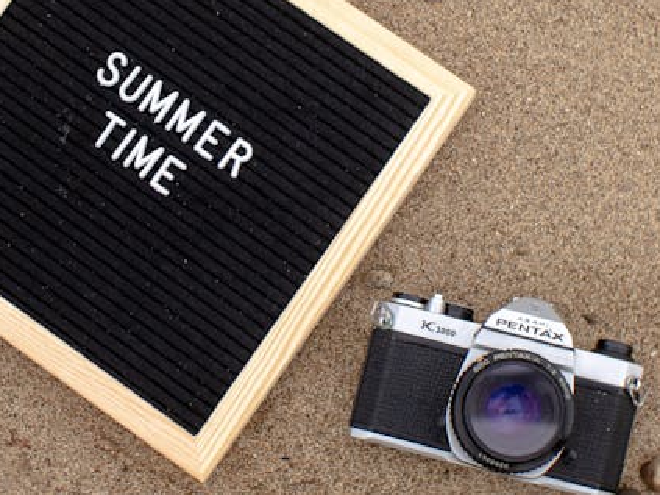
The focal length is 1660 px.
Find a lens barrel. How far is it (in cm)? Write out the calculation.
Location: (512, 411)
Opposite edges: (454, 389), (570, 433)
Size in pixels = sqrt((570 - 454)^2 + (433 - 389)^2) = 124 px
Physical size ≈ 6.4 cm
Distance = focal length * physical size / size in pixels = 1660 * 6.4 / 124 = 85.7 cm
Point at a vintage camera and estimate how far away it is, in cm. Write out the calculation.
Location: (498, 394)
Opposite edges: (365, 358), (631, 425)
Size in pixels = sqrt((631 - 365)^2 + (425 - 358)^2) = 274 px
Physical size ≈ 14.4 cm
Distance = focal length * physical size / size in pixels = 1660 * 14.4 / 274 = 87.2 cm
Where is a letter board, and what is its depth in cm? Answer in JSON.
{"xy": [149, 156], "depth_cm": 90.6}
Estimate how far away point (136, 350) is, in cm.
90.2
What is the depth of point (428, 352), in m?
0.883
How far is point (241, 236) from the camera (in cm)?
89.9
